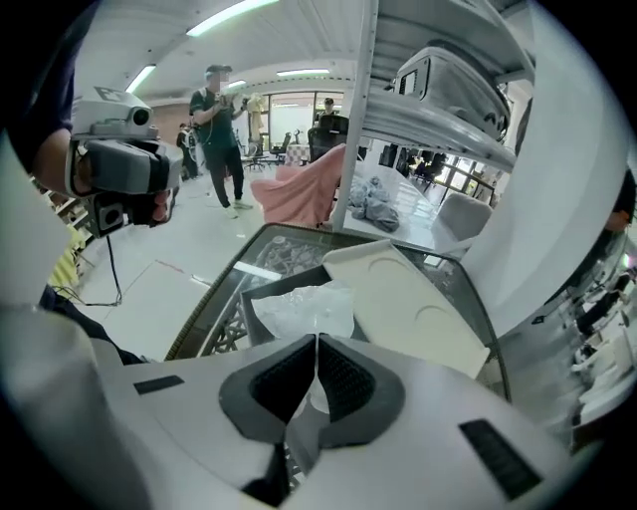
Is the lid or is the spot at (x=293, y=233) the farther one from the camera? Write 'unknown' for anything that's not in the picture.

spot at (x=293, y=233)

What distance is the spot at (x=450, y=236) from the camera at, in centimeters? Leave out the unit.

59.7

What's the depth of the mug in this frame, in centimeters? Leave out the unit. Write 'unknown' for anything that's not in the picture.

unknown

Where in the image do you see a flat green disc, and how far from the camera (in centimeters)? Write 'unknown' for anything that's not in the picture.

unknown

